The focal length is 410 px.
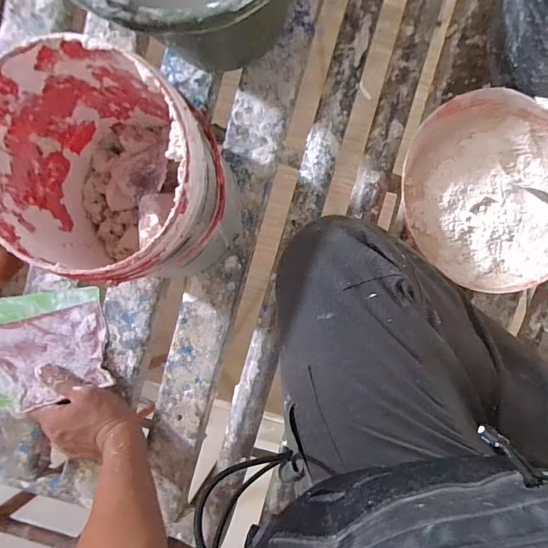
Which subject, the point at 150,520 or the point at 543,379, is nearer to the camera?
the point at 150,520

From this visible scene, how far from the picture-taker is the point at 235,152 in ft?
1.70

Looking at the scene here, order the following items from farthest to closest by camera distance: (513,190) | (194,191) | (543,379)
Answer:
(513,190)
(543,379)
(194,191)

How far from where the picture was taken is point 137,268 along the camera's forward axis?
1.130 feet

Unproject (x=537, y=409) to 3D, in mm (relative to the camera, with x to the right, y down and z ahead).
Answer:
(295, 152, 413)

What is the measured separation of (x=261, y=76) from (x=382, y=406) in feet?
1.31

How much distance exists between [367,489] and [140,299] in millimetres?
374

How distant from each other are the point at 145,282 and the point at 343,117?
31.0 cm

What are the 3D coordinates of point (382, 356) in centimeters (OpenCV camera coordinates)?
(9.7, 7.4, 34.9)

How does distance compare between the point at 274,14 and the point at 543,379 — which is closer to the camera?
the point at 543,379

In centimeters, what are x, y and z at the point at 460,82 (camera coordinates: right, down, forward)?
(22.4, -22.3, 49.9)

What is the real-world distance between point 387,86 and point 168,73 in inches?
10.07

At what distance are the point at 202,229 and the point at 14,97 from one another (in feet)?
0.58

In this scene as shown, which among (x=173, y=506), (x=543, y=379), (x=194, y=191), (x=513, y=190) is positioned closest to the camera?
(x=194, y=191)

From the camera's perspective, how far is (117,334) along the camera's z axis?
53.1cm

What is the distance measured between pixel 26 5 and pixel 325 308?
517 millimetres

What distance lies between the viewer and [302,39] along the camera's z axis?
0.52 metres

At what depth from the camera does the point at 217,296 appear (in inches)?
20.53

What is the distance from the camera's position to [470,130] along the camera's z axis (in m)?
0.47

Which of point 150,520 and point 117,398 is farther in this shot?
point 117,398

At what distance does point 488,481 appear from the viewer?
0.22m

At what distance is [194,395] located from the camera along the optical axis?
1.703 feet

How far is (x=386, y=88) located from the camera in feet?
1.69
